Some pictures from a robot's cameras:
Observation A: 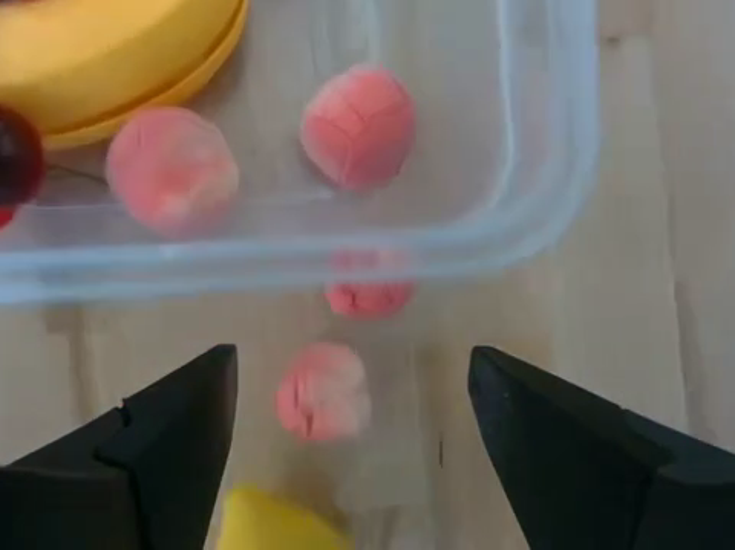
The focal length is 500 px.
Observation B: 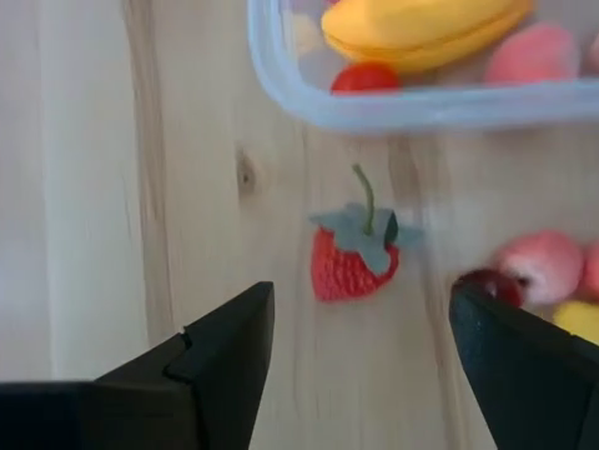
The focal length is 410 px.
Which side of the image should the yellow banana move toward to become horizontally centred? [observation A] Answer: right
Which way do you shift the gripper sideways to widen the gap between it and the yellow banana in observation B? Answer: left
